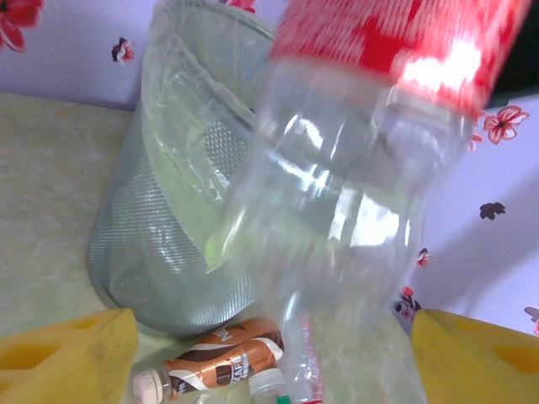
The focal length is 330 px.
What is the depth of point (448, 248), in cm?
67.1
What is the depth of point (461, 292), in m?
0.662
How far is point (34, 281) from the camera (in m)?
0.331
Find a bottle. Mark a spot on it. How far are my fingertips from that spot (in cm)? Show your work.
Where the fingertips would meet: at (273, 305), depth ≈ 9.5 cm
Bottle: at (225, 358), depth ≈ 34.4 cm
Forward = object depth - fingertip depth = 34.4 - 9.5 = 24.9 cm
Right of the fingertips ≈ -4.7 cm
Down from the fingertips ≈ 13.3 cm
Distance = √(forward² + right² + down²) = √(24.9² + (-4.7)² + 13.3²) = 28.6 cm
